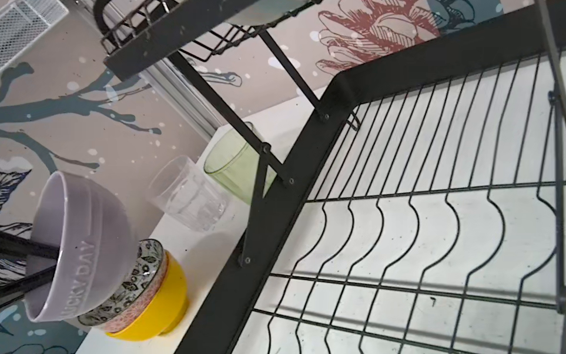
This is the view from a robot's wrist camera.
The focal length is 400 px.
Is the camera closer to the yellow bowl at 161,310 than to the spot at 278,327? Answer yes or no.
no

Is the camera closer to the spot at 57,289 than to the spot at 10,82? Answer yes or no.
yes

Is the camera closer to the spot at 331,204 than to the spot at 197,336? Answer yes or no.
no

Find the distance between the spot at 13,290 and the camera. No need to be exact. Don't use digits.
thirty-five centimetres

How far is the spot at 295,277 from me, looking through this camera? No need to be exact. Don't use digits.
thirty-seven centimetres

